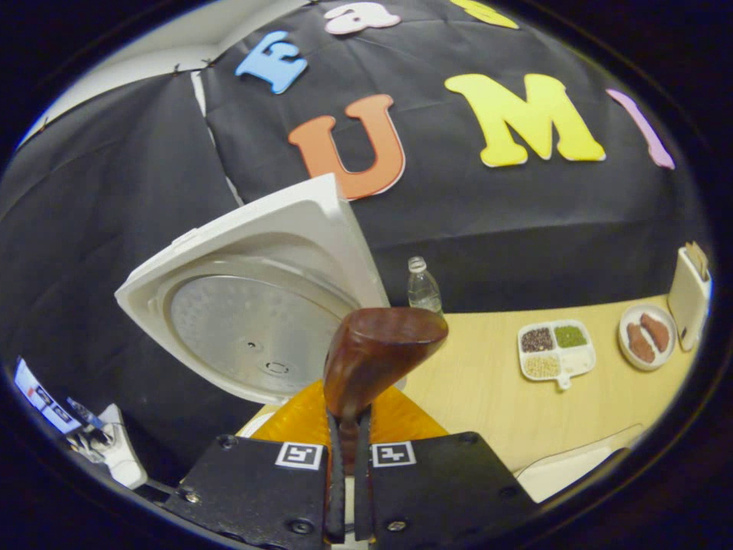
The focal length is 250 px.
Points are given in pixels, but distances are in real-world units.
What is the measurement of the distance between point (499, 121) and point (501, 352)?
60.1 centimetres

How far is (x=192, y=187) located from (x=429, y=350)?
78.1 centimetres

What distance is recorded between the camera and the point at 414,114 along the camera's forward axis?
1.580ft

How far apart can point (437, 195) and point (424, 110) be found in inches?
10.31

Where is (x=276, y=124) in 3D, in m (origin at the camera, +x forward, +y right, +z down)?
(0.565, -0.257, -0.516)

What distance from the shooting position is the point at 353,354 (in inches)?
2.70

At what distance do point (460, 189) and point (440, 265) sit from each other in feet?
0.76

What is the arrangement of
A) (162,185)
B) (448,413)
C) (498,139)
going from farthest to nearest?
(162,185)
(498,139)
(448,413)

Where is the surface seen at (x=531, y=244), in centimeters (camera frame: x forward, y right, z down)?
(50.5, 41.6, -8.8)

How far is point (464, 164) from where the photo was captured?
503 millimetres

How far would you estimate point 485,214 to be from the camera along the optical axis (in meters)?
0.53

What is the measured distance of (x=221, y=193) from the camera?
569 mm

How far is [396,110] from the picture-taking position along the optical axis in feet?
1.60

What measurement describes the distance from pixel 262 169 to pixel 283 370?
2.245 ft

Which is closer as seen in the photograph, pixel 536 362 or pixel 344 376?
pixel 344 376

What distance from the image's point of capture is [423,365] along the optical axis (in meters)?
0.47

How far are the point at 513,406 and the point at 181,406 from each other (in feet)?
3.83

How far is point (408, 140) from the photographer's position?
0.52 meters

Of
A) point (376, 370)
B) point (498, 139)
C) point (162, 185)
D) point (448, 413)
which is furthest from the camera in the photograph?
point (162, 185)

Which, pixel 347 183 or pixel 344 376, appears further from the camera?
pixel 347 183

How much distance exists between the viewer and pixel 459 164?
509mm

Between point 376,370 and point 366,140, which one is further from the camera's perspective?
point 366,140

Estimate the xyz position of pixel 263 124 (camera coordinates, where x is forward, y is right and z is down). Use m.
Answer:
(0.560, -0.300, -0.524)
